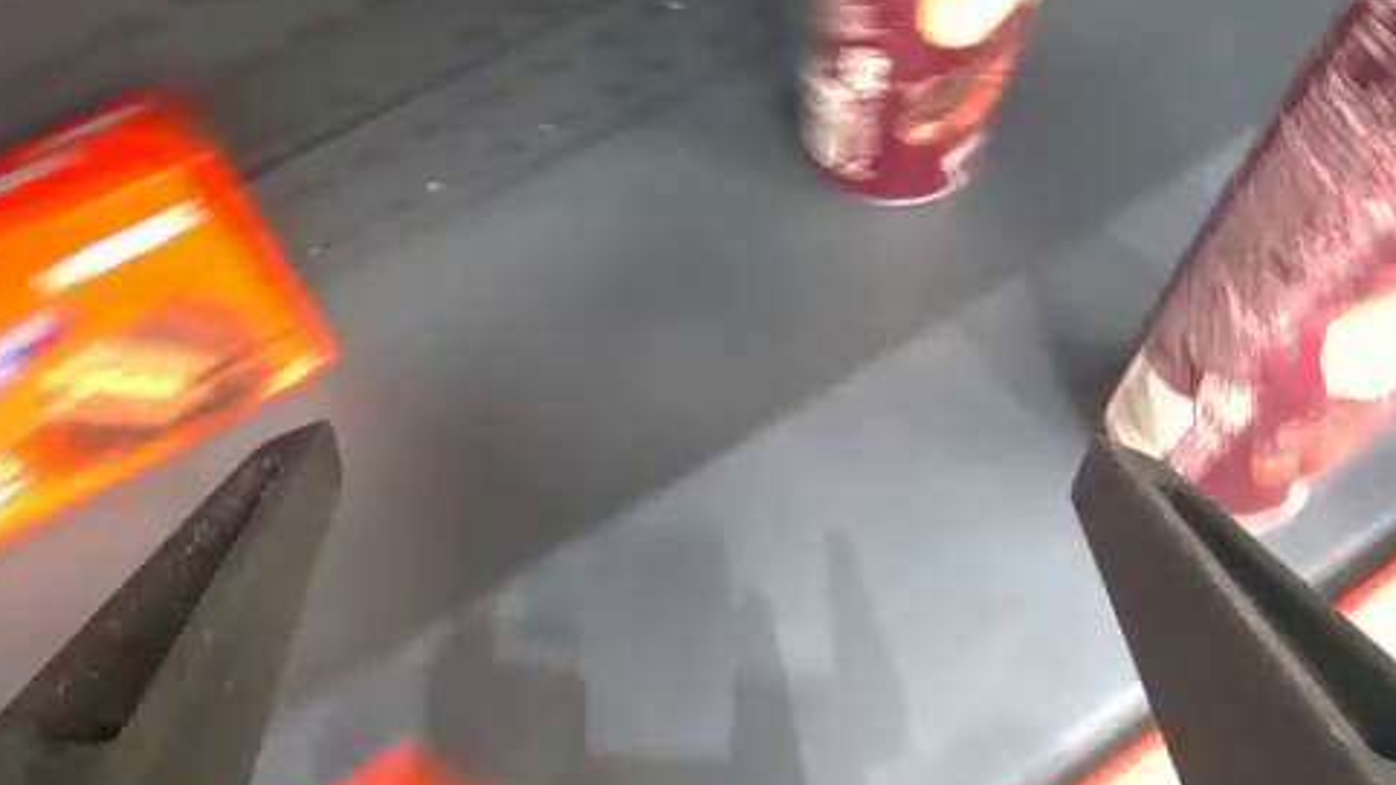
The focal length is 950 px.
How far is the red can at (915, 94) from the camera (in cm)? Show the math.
Real size ≈ 6.8 cm
Edge pixels: (803, 94), (1000, 94)
Size in pixels = 1000 - 803 = 197 px
Depth = focal length × real size / size in pixels = 950 × 6.8 / 197 = 32.8 cm
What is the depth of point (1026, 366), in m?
0.337
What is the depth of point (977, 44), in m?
0.297
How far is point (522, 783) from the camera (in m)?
0.274
